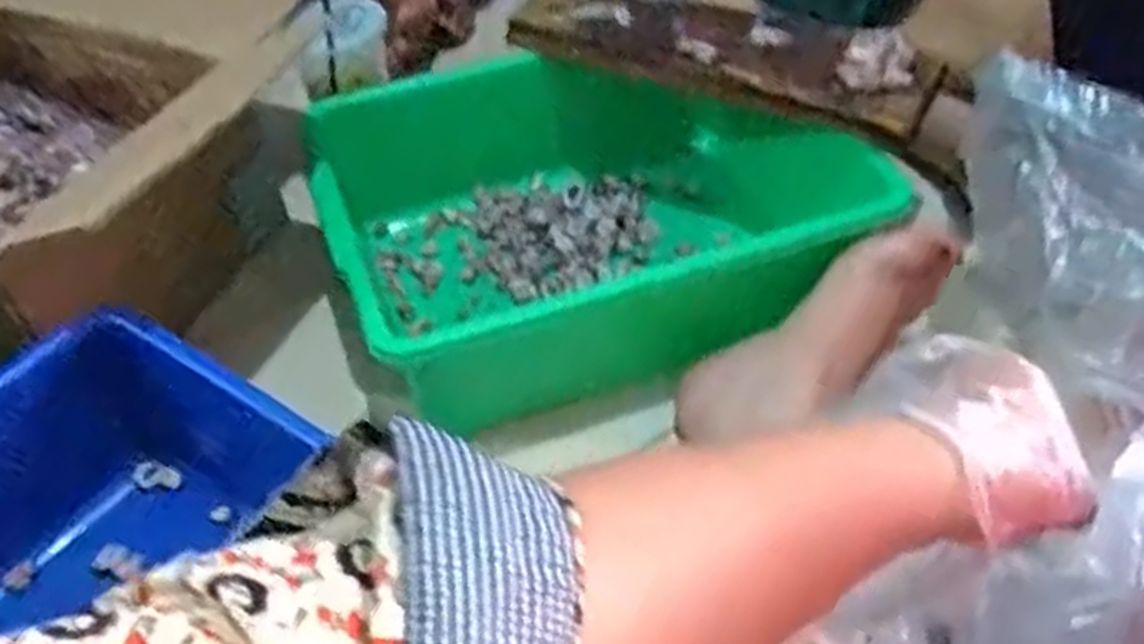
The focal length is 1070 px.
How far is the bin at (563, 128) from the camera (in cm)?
82.5
